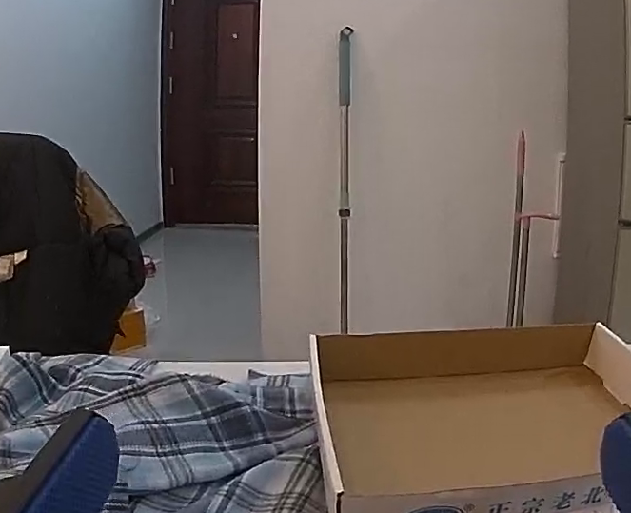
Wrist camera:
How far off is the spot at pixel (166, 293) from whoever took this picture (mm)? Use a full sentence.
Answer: Looking through the camera, the spot at pixel (166, 293) is about 3005 millimeters away.
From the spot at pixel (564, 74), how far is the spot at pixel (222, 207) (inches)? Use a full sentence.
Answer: The distance from the spot at pixel (564, 74) to the spot at pixel (222, 207) is 126.2 inches.
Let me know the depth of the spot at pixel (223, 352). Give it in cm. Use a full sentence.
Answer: The distance between the lens and the spot at pixel (223, 352) is 226.4 centimeters.
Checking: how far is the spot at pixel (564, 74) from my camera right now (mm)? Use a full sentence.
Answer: The spot at pixel (564, 74) is at a depth of 1607 millimeters.
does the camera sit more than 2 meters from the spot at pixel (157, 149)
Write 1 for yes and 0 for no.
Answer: 1
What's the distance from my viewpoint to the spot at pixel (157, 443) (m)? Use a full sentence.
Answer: In camera coordinates, the spot at pixel (157, 443) has a depth of 0.338 meters.
